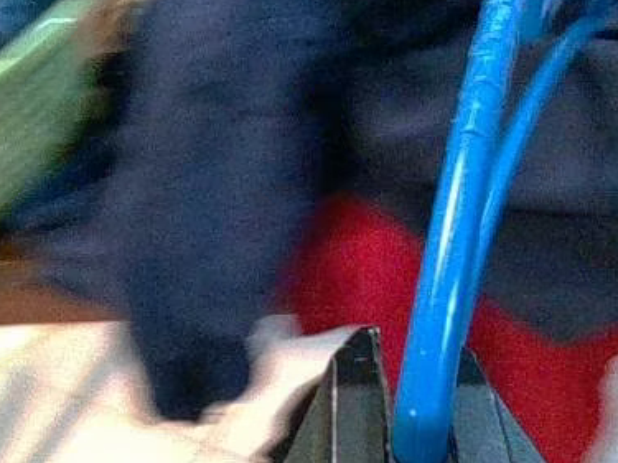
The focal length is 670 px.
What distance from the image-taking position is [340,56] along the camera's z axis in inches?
12.26

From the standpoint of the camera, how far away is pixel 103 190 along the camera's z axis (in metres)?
0.379

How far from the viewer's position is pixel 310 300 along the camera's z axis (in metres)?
0.329

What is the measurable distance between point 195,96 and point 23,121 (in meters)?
0.123

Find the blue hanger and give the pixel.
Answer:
(473, 188)

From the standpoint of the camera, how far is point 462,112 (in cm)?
9.3

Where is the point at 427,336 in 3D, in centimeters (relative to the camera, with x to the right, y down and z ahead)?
(1.4, 1.3, 7.9)

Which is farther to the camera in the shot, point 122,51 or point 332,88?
point 122,51

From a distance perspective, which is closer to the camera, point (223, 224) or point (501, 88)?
point (501, 88)

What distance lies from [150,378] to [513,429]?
11.48 inches

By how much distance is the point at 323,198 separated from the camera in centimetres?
31.3

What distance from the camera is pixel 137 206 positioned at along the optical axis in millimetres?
332

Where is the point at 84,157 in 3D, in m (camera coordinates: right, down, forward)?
(-0.130, -0.043, 0.397)

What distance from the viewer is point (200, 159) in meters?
0.312

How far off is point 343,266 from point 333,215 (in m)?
0.025

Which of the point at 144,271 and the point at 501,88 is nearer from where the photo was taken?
the point at 501,88

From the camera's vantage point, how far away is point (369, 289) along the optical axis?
0.322m

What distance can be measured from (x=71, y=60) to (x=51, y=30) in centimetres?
3.3
